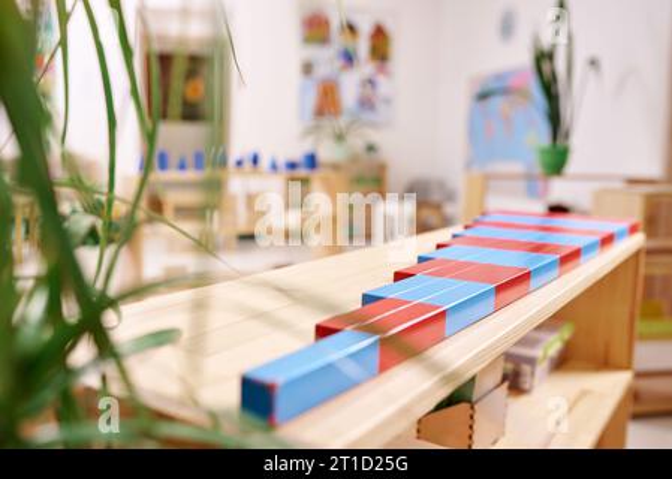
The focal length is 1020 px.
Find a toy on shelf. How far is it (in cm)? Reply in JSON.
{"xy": [427, 306], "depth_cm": 95.2}
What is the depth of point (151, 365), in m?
0.90
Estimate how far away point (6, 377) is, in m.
0.71
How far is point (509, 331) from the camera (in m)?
0.99
